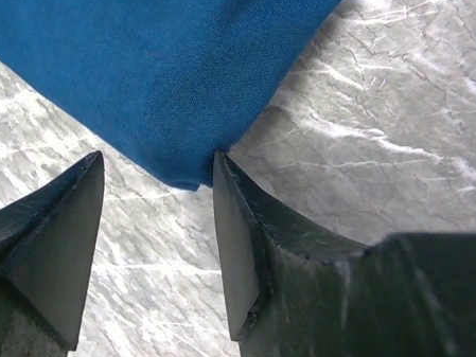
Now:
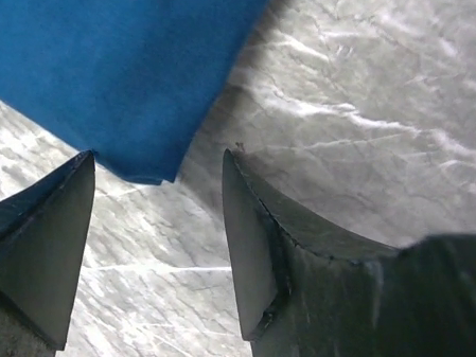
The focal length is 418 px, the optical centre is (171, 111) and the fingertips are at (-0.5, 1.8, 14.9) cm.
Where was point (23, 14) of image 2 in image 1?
[88, 28]
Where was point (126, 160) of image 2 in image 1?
[170, 166]
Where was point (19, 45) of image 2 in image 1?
[80, 55]
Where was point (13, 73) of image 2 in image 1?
[69, 79]
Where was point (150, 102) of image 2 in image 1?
[199, 115]
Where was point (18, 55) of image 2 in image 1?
[78, 64]
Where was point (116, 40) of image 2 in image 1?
[175, 59]
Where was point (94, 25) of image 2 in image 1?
[155, 44]
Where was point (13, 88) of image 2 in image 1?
[69, 93]
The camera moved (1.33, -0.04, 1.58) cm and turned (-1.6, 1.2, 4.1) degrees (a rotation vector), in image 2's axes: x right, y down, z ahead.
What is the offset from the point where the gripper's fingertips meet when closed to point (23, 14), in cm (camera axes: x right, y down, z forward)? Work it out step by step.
Same point in image 1: (88, 28)
Lens distortion: small
With the camera's turn undone = (88, 28) rotated by (1.6, -1.2, -4.1) degrees = (72, 22)
Shift in x = 72 - 23 = 49 px
Pixels from centre = 72 - 171 = -99 px
Depth = (focal length * move right - pixels from centre * move ahead) / shift = (418 * 1.33 - (-99) * 1.58) / 49 = (555.94 - (-156.42)) / 49 = 712.36 / 49 = 14.5 cm
Right of the camera = (x - centre x) * depth / focal length = (23 - 171) * 14.5 / 418 = -5.1 cm
Down from the camera = (y - centre y) * depth / focal length = (14 - 111) * 14.5 / 418 = -3.4 cm
Offset = (right, down, depth) - fingertips = (-5.1, -3.4, 14.5) - (-0.5, 1.8, 14.9) = (-4.6, -5.2, -0.4) cm
Would the fingertips close on that exact spot? no
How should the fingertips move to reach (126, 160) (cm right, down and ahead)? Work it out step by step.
Same point in image 1: (170, 166)
Lens distortion: small
With the camera's turn undone = (170, 166) rotated by (1.6, -1.2, -4.1) degrees = (165, 154)
Shift in x = 165 - 126 = 39 px
Pixels from centre = 165 - 171 = -6 px
Depth = (focal length * move right - pixels from centre * move ahead) / shift = (418 * 1.33 - (-6) * 1.58) / 39 = (555.94 - (-9.48)) / 39 = 565.42 / 39 = 14.5 cm
Right of the camera = (x - centre x) * depth / focal length = (126 - 171) * 14.5 / 418 = -1.6 cm
Down from the camera = (y - centre y) * depth / focal length = (160 - 111) * 14.5 / 418 = 1.7 cm
Offset = (right, down, depth) - fingertips = (-1.6, 1.7, 14.5) - (-0.5, 1.8, 14.9) = (-1.1, -0.1, -0.4) cm
Would the fingertips close on that exact spot? yes
